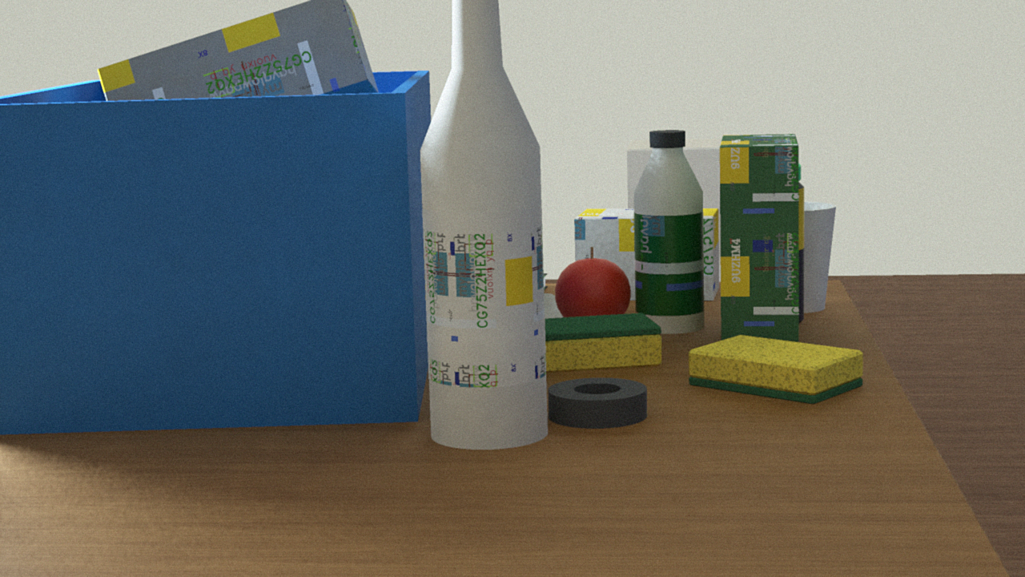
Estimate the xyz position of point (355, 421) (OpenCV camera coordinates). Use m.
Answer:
(-0.105, 0.090, 1.100)

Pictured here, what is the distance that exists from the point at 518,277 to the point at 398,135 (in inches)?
5.19

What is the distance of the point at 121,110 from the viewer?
106.3cm

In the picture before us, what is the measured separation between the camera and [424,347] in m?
1.21

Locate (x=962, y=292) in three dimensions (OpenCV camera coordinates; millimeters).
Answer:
(1495, 15, 5425)

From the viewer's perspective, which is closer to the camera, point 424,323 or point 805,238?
point 424,323

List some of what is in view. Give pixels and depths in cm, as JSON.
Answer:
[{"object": "bottle", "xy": [669, 238], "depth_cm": 135.9}]

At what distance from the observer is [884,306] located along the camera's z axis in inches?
205.77

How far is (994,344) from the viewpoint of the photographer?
460.4 centimetres

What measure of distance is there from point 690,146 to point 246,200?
9.375 feet

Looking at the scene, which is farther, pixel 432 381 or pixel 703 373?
pixel 703 373

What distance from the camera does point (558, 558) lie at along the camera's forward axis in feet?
2.70

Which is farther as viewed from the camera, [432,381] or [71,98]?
[71,98]

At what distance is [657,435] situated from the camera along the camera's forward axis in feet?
3.44

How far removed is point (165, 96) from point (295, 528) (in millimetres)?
507

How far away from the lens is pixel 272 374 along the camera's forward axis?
1094mm

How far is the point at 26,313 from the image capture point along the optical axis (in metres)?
1.08

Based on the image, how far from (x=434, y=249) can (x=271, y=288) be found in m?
0.13
